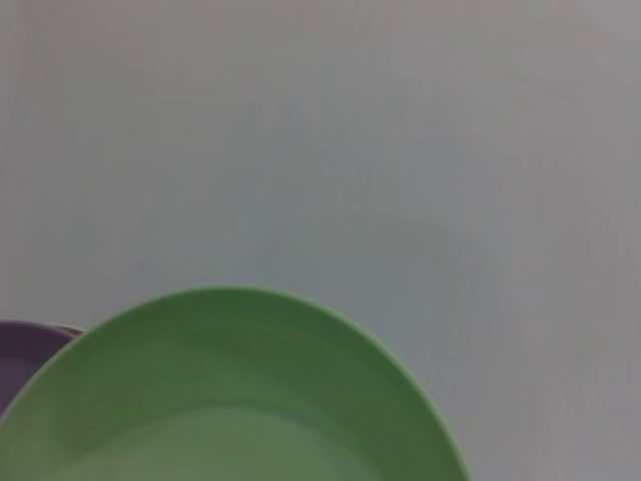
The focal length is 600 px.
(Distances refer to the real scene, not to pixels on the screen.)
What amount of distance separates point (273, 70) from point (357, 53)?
8.4 cm

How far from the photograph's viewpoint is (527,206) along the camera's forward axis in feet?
1.810

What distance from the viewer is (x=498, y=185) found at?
0.558 m

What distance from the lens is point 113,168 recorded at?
607mm

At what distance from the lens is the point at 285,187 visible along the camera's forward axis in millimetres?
583

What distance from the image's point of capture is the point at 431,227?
559mm

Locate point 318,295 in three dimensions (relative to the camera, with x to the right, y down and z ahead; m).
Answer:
(-0.008, 0.049, 0.559)

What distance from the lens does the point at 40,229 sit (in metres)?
0.604

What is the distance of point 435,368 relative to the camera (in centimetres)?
53.4

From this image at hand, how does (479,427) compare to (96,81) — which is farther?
(96,81)

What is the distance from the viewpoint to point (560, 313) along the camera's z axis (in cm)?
53.1

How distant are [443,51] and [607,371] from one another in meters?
0.326

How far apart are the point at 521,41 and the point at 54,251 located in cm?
49.2

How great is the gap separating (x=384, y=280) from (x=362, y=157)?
0.119 meters

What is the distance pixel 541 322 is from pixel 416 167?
0.178m

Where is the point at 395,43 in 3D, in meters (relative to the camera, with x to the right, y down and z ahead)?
(0.066, -0.194, 0.595)

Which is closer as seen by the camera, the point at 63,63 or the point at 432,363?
the point at 432,363

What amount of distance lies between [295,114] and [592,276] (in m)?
0.311

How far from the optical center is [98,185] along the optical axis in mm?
606

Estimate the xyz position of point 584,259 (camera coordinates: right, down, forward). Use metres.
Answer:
(0.226, 0.015, 0.537)
